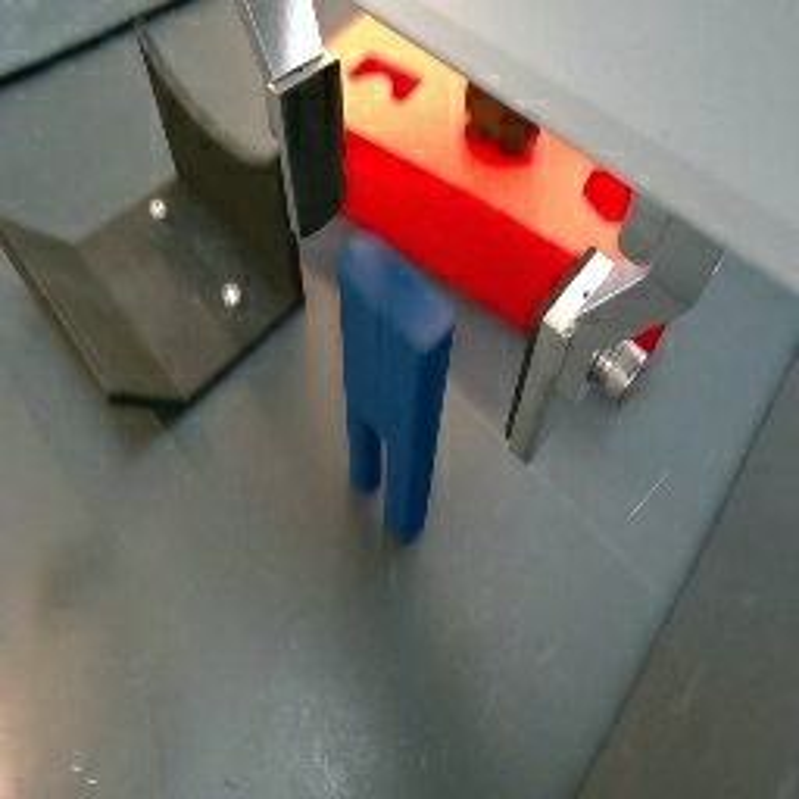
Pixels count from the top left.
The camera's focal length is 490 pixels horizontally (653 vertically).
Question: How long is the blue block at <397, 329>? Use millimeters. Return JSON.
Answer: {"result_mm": 95}

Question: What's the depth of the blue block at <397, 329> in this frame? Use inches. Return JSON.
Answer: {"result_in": 5.4}

